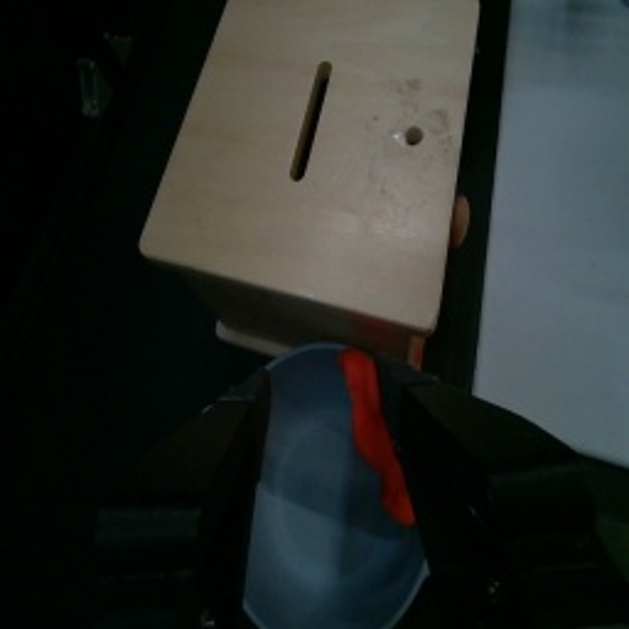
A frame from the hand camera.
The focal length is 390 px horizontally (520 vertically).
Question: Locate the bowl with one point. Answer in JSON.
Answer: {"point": [320, 504]}

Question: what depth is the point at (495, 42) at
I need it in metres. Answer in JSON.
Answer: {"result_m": 0.32}

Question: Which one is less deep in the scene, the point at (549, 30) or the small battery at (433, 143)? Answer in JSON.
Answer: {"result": null}

